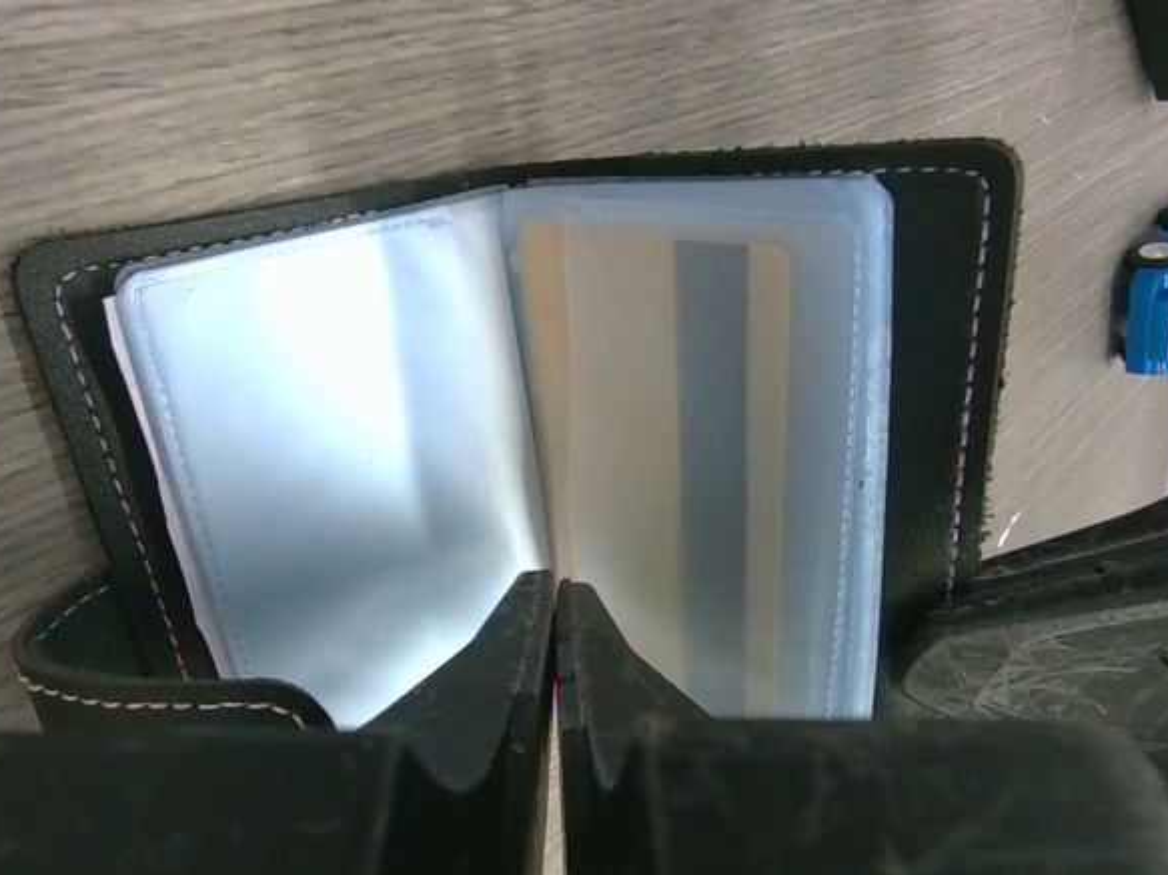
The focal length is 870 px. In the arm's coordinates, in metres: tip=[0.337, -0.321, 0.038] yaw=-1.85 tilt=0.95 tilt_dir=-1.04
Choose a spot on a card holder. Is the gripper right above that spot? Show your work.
Card holder: pixel (950, 181)
Going straight down, the gripper lands at: (490, 567)
Error right in the picture ≈ 0.011 m
Error up in the picture ≈ 0.063 m
Picture right, in the arm's axes = (cos(yaw), sin(yaw)) = (cos(-1.85), sin(-1.85)) = (-0.276, -0.961)
Picture up, in the arm's axes = (-sin(yaw), cos(yaw)) = (0.961, -0.276)
Move = error right · picture right + error up · picture up = 0.011 · (-0.276, -0.961) + 0.063 · (0.961, -0.276) = (0.058, -0.028) m
Target = tip + move = (0.337, -0.321) + (0.058, -0.028) = (0.395, -0.349) m
Distance to move = √(0.058² + (-0.028)²) = 0.064 m
Lined up (within 0.02 m)? 0.064 ≥ 0.02, so no
